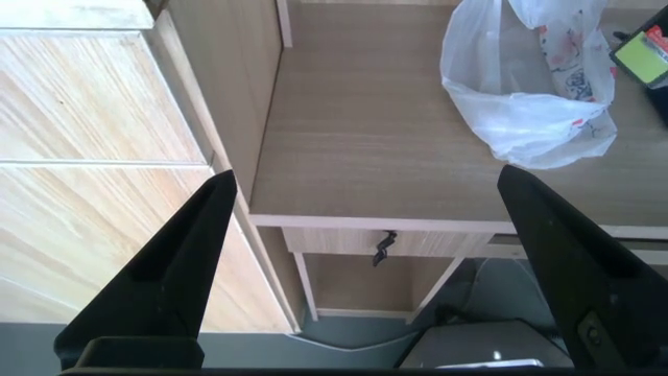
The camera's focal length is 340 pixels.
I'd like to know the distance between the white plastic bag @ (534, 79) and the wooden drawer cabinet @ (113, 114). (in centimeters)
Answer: 57.7 centimetres
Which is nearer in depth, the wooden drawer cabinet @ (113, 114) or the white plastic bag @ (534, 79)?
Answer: the wooden drawer cabinet
